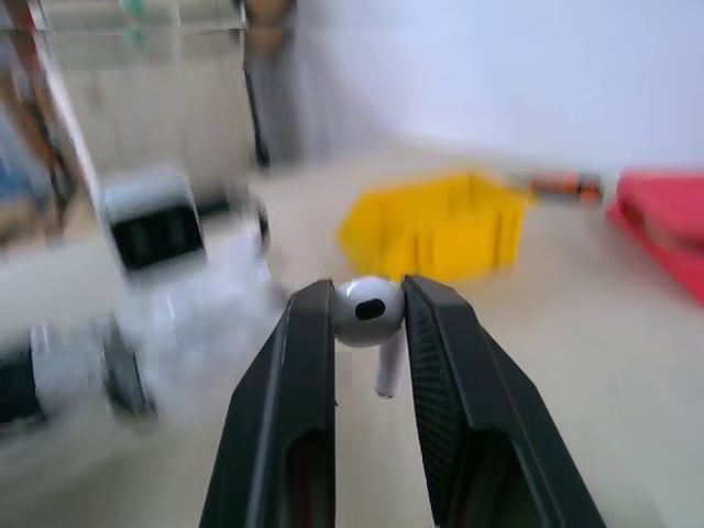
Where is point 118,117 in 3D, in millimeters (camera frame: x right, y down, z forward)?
(-495, -319, 937)

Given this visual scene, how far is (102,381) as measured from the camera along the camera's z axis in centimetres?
26.9

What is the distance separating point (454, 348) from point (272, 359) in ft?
0.094

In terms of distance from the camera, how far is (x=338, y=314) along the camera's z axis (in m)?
0.094

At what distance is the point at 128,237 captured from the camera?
0.215m

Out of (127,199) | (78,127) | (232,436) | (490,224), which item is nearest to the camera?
(232,436)

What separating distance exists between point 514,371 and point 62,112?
1.078 metres

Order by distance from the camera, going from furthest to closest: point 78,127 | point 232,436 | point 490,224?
point 78,127 > point 490,224 > point 232,436

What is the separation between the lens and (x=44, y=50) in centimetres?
84.3

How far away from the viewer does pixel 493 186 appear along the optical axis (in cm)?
49.5

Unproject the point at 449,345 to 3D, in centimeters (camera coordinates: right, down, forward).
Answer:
(1.6, 1.3, 6.9)

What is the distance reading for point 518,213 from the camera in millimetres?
433

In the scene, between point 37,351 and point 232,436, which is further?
point 37,351

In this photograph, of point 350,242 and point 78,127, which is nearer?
point 350,242

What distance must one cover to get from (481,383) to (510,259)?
1.412 feet

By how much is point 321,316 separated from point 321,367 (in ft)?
0.042

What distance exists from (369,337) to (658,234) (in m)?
0.473

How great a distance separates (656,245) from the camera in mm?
443

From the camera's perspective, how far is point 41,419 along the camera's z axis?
0.264m

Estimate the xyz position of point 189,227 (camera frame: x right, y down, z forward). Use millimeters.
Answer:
(-82, -19, 228)

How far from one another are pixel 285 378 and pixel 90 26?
1.064 metres

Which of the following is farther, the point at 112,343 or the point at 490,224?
the point at 490,224

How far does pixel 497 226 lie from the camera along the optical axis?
0.437m
